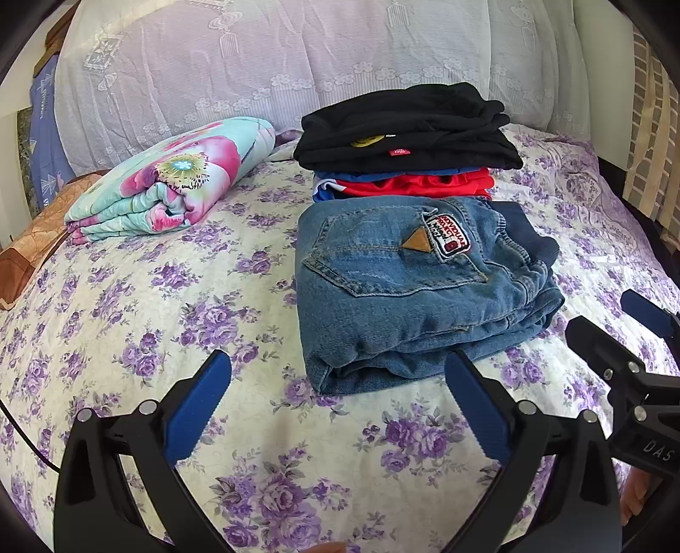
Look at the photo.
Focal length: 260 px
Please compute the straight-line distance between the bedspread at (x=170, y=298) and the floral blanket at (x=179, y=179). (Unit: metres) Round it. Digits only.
0.19

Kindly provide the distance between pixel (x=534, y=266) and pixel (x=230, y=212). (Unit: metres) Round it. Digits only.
0.41

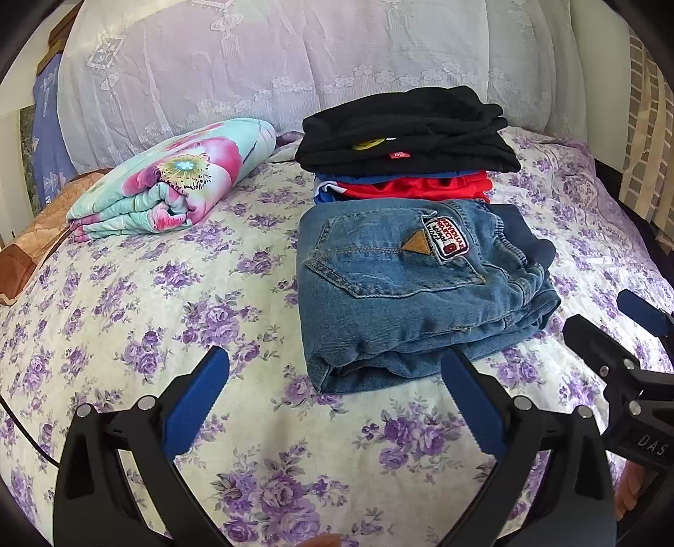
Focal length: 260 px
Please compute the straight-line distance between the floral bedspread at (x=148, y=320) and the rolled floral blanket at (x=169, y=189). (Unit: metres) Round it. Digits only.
0.21

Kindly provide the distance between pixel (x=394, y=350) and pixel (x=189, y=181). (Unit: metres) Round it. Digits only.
0.35

